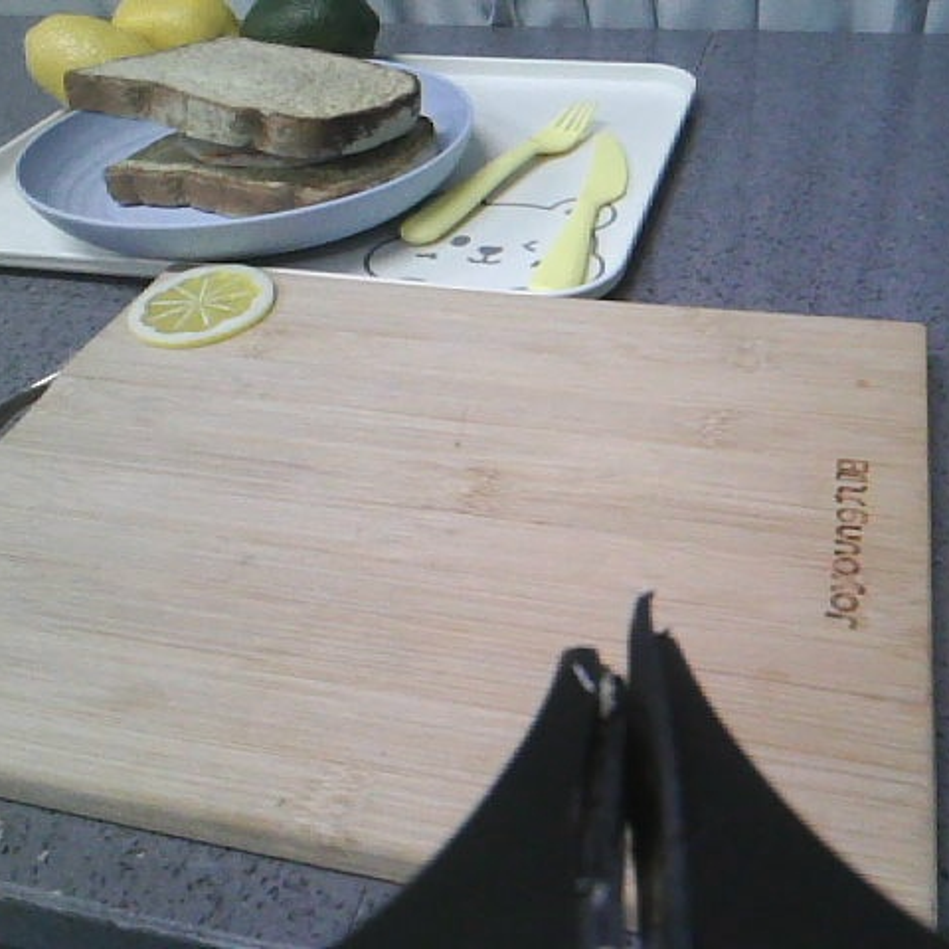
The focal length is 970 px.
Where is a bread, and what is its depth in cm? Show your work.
Position in the image: (240, 93)
Edge pixels: (85, 68), (413, 121)
Apparent span = sqrt((413 - 85)^2 + (121 - 68)^2) = 332 px
Physical span: about 15.4 cm
Distance = focal length * physical span / apparent span = 970 * 15.4 / 332 = 45.0 cm
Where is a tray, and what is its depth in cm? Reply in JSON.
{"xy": [643, 99], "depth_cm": 58.7}
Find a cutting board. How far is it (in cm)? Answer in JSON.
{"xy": [297, 558], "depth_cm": 30.1}
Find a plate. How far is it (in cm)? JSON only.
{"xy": [64, 163], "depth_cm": 50.3}
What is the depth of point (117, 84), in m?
0.46
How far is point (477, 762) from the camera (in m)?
0.25
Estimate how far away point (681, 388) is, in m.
0.36
